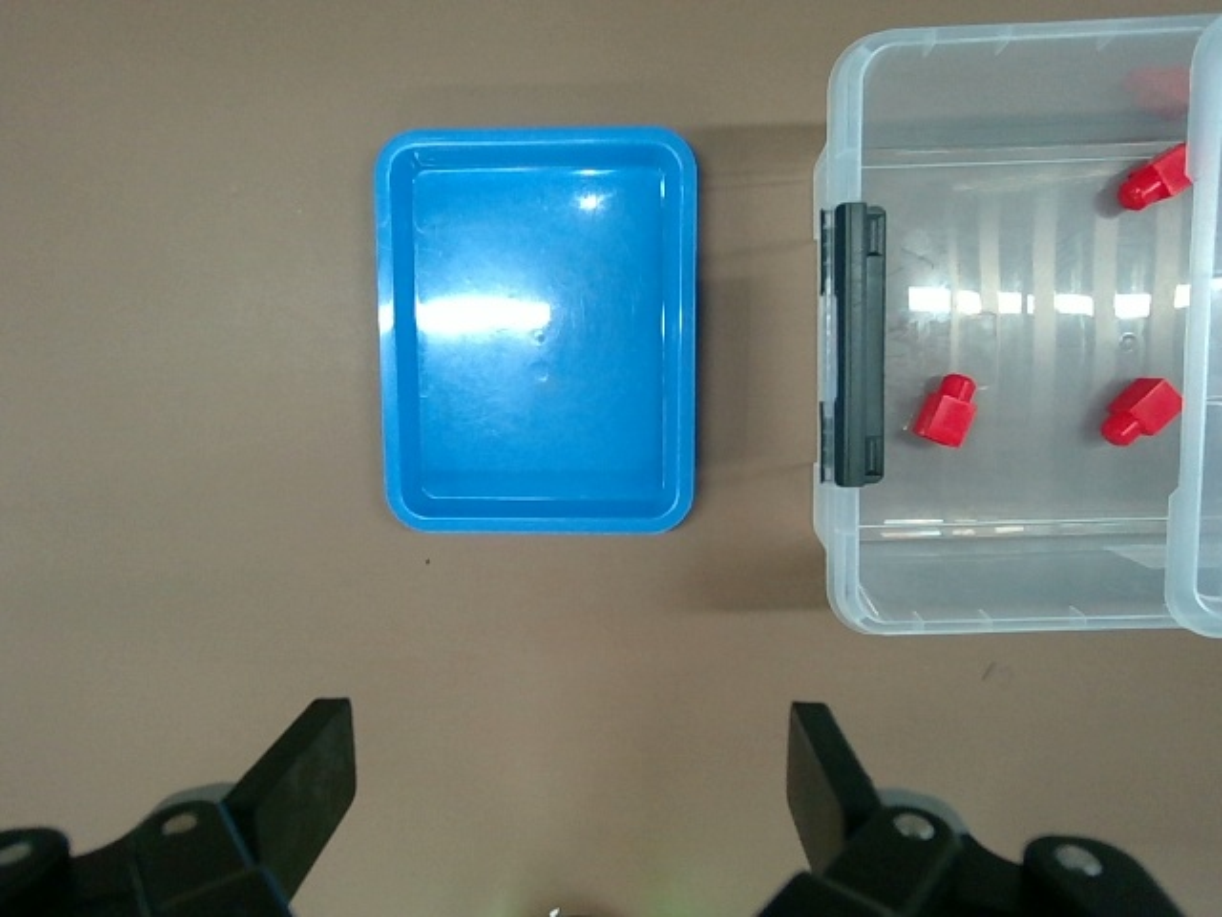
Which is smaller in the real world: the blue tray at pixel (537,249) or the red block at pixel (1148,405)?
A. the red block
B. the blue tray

A.

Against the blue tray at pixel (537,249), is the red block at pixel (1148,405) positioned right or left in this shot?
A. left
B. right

B.

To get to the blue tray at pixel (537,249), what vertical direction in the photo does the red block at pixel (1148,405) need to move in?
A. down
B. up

B.

